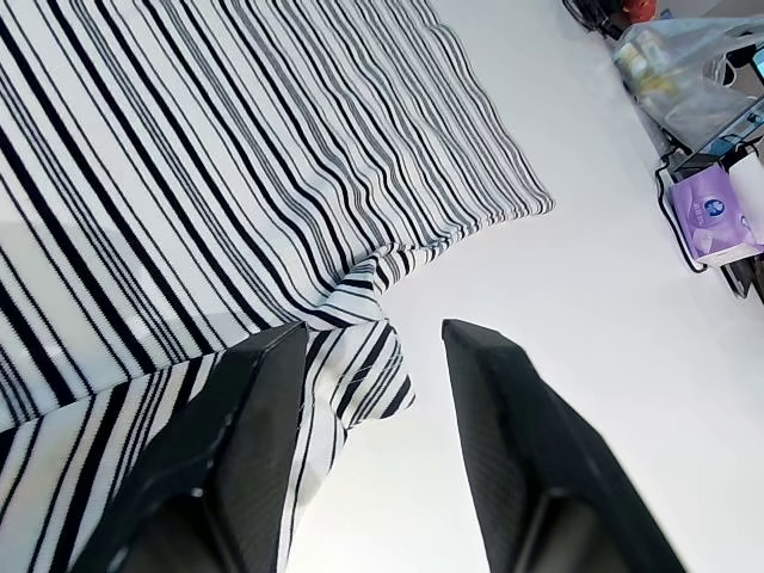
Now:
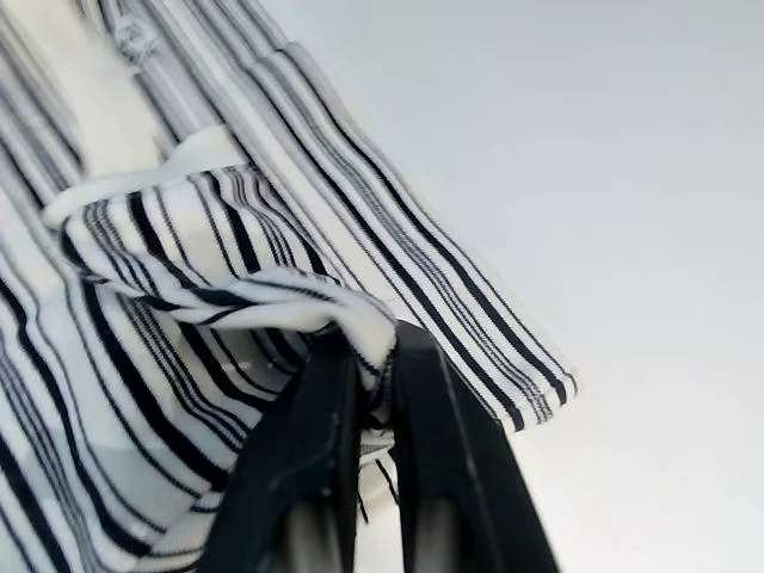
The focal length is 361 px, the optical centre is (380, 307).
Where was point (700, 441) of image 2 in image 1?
[573, 326]
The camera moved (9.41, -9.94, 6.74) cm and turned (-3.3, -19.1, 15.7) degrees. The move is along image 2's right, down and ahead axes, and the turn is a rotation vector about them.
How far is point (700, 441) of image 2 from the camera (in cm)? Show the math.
Same point in image 1: (573, 326)
Lens distortion: small
With the camera's turn undone = (573, 326) rotated by (3.3, 19.1, -15.7) degrees = (763, 219)
Parallax in y = 219 - 441 = -222 px
Pixels from centre = 219 - 307 = -88 px
Depth = (focal length · move down - pixels from centre · move ahead) / parallax = (361 · (-9.94) - (-88) · 6.74) / (-222) = (-3588.34 - (-593.12)) / (-222) = -2995.22 / (-222) = 13.5 cm
